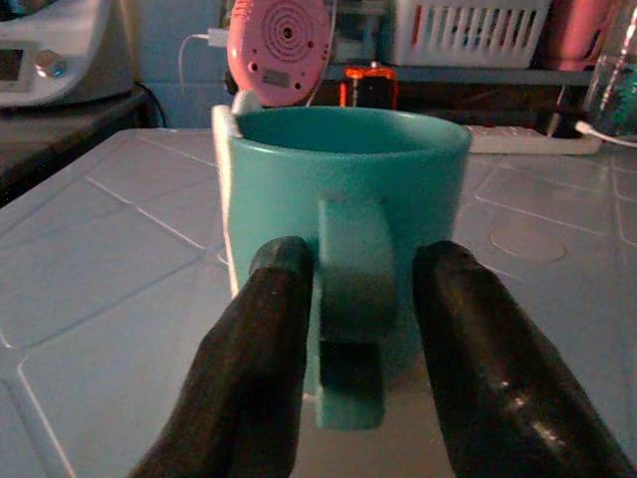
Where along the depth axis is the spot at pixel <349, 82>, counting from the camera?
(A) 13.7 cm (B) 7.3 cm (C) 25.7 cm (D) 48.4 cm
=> (D)
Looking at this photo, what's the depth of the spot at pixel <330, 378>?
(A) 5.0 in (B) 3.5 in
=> (B)
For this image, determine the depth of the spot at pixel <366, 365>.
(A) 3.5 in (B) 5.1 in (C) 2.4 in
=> (A)
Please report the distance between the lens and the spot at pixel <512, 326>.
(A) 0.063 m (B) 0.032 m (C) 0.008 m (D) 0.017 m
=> (A)
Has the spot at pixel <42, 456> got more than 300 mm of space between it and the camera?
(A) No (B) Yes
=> (A)
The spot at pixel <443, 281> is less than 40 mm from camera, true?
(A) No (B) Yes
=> (A)
